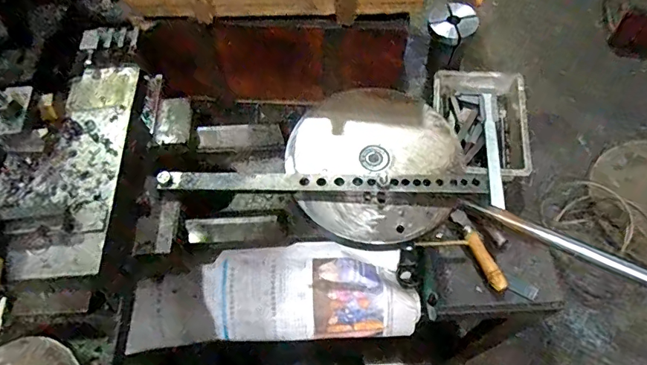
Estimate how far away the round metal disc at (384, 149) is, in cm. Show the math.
Endpoints: (284, 165), (464, 165)
Actual size ≈ 19.5 cm
Apparent size = 464 - 284 = 180 px
Focal length ≈ 450 px
Depth = focal length × actual size / apparent size = 450 × 19.5 / 180 = 48.8 cm
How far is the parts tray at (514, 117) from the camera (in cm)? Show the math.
Endpoints: (507, 72), (507, 179)
Actual size ≈ 15.2 cm
Apparent size = 179 - 72 = 107 px
Depth = focal length × actual size / apparent size = 450 × 15.2 / 107 = 63.9 cm
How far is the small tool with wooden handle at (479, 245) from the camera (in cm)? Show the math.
Endpoints: (455, 210), (503, 291)
Actual size ≈ 11.7 cm
Apparent size = √((503 - 455)² + (291 - 210)²) = 94 px
Depth = focal length × actual size / apparent size = 450 × 11.7 / 94 = 56.0 cm
